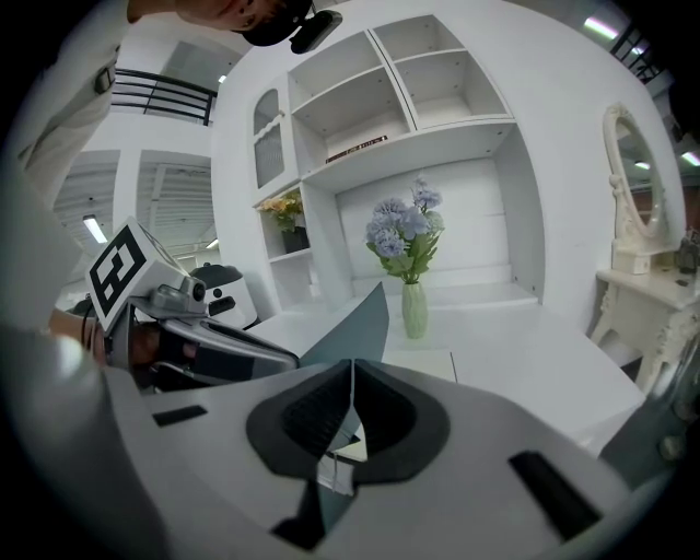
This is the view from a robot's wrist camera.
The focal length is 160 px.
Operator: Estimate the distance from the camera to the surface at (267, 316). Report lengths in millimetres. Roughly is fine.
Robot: 1242 millimetres
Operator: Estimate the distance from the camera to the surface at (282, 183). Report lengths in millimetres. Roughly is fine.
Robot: 542 millimetres
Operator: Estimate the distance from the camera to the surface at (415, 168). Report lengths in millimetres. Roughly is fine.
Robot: 560 millimetres
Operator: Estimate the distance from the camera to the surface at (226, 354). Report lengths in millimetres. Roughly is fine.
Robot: 88 millimetres
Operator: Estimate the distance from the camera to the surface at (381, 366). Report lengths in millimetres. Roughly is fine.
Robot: 91 millimetres
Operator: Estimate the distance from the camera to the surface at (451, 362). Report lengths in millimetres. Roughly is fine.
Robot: 247 millimetres
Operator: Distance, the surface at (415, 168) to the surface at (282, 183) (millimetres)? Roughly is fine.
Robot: 516 millimetres
